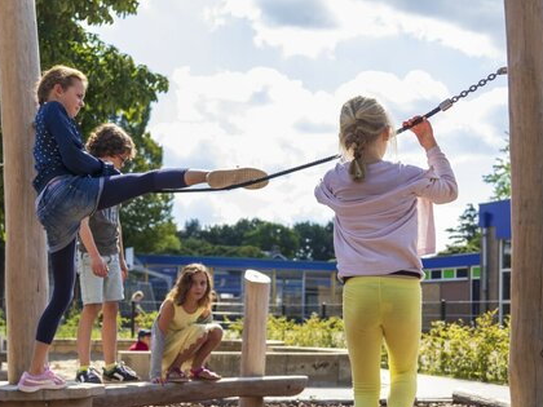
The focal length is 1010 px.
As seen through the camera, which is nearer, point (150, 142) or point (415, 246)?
point (415, 246)

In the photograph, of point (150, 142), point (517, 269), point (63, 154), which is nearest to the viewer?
point (517, 269)

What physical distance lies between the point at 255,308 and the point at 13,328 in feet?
6.67

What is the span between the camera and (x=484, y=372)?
46.4 feet

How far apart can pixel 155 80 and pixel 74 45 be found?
1.37 metres

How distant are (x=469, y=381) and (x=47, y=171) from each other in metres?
9.88

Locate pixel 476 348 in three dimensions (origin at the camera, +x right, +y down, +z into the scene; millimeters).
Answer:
(2947, 2083, 14486)

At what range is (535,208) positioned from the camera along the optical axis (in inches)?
154

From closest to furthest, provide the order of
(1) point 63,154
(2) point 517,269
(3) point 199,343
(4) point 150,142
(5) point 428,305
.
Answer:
1. (2) point 517,269
2. (1) point 63,154
3. (3) point 199,343
4. (5) point 428,305
5. (4) point 150,142

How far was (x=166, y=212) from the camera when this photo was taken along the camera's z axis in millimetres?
45053

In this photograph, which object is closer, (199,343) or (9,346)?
(9,346)

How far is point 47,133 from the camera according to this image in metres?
5.22

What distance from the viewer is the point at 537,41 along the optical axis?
3.97m

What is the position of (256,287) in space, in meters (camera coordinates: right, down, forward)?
(-0.10, 0.59, 7.14)

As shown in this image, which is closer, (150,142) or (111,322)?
(111,322)

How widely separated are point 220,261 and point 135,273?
304 inches

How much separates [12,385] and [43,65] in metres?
9.98

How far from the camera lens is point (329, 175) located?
4.48m

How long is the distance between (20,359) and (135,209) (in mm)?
39021

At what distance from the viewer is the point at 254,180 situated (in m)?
4.97

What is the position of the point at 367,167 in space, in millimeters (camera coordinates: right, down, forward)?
(416, -156, 4369)

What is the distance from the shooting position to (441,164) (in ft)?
14.4

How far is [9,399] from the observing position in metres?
5.30
